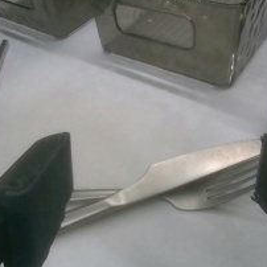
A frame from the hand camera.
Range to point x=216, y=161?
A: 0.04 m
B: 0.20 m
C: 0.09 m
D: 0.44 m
B
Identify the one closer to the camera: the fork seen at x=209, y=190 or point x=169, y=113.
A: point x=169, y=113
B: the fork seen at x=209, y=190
B
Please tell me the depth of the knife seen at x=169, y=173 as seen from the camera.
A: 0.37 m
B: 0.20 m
B
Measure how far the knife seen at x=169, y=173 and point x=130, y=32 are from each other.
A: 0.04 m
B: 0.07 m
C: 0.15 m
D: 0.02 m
C
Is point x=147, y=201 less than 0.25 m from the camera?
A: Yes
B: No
A
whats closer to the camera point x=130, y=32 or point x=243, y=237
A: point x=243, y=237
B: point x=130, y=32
A
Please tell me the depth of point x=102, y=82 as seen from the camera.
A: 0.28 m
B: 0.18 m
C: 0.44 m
A
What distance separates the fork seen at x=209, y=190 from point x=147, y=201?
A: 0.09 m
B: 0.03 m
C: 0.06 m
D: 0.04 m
D
